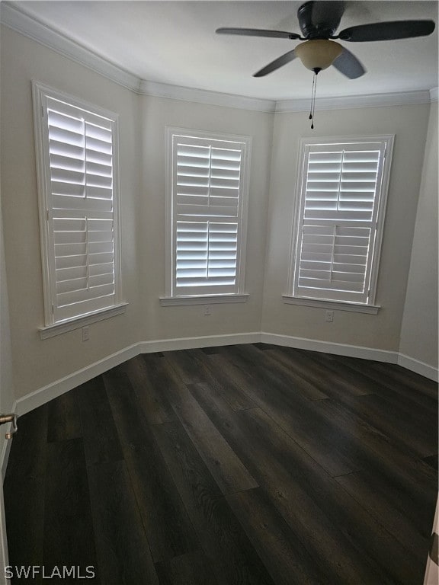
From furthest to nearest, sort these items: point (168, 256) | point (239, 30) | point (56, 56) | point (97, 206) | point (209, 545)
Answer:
point (168, 256), point (97, 206), point (56, 56), point (239, 30), point (209, 545)

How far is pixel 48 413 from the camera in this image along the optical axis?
8.86 ft

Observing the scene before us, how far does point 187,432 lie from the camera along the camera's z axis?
2.55 metres

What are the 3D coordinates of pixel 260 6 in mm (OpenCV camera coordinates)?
(244, -1710, 2139)

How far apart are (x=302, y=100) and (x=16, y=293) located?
3.35 metres

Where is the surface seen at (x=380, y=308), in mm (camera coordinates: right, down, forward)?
(1761, 179, 3910)

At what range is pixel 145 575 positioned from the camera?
1.54 m

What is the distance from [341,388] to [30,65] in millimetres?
3551

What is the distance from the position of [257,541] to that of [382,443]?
1247 mm

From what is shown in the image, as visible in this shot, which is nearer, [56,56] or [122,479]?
[122,479]

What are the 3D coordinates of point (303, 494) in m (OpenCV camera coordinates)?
(0.47, 1.14, 2.01)

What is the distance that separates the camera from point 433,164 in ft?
11.3

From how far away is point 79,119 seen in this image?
287 centimetres

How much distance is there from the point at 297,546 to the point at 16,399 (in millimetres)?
2105

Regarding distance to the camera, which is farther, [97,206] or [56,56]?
[97,206]

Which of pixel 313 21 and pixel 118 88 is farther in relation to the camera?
pixel 118 88

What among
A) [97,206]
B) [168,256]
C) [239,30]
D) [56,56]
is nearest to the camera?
[239,30]

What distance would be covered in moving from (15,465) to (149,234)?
2334 millimetres

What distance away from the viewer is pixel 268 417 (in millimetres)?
2773

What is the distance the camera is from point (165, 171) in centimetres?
368

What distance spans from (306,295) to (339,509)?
8.39 feet

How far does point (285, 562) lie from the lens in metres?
1.62

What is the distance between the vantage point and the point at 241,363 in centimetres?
379
